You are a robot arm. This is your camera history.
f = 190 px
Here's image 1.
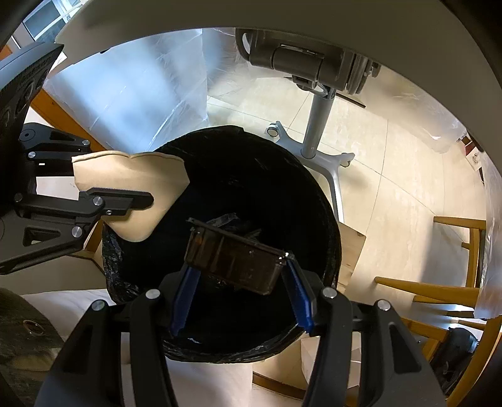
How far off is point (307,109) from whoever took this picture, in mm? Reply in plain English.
The range from the camera to point (307,109) is 985 mm.
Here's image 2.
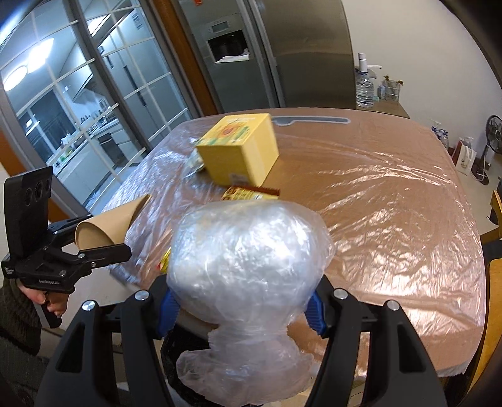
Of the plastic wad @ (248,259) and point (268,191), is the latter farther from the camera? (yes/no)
Yes
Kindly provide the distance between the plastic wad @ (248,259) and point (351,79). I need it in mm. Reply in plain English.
The actual distance between the plastic wad @ (248,259) and point (351,79) is close to 1122 mm.
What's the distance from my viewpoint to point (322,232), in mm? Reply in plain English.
From where the picture was taken, point (322,232) is about 83 mm away.
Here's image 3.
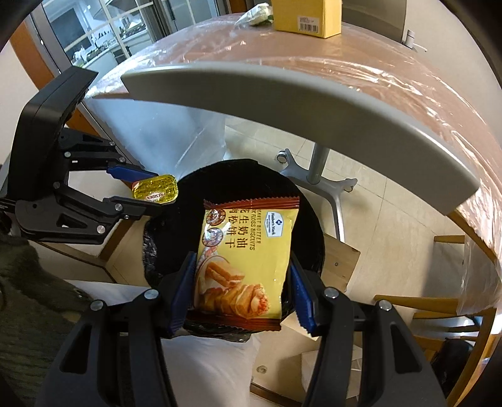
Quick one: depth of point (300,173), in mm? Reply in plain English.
By my estimate, point (300,173) is 800 mm from the camera.
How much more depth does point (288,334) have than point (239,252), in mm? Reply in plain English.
Measured from the camera, point (288,334) sits behind point (239,252) by 607 mm.
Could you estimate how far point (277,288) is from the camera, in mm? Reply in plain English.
Point (277,288) is at a depth of 91 mm.
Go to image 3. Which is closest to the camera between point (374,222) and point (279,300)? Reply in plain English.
Measured from the camera, the closer of point (374,222) and point (279,300) is point (279,300).
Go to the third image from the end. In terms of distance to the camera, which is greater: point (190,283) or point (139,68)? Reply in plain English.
From the camera's viewpoint, the farther of point (190,283) and point (139,68) is point (139,68).
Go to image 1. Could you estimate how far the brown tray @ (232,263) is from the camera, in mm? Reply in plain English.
The distance between the camera and the brown tray @ (232,263) comes out to 89 mm.
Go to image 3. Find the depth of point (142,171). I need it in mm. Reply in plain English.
The depth at point (142,171) is 179 mm.
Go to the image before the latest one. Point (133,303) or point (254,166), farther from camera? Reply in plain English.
Seen from the camera, of point (133,303) and point (254,166) the further one is point (254,166).
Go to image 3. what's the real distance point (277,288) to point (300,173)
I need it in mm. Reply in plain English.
Between point (277,288) and point (300,173), the distance is 773 mm.
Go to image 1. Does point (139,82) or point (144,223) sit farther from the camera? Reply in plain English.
Depth comparison of point (139,82) and point (144,223): the farther is point (139,82).
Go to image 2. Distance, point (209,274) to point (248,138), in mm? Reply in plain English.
From point (209,274) to point (248,138) it is 178 mm.
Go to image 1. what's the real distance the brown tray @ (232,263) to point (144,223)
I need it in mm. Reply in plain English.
In the real scene, the brown tray @ (232,263) and point (144,223) are separated by 99 mm, point to point.
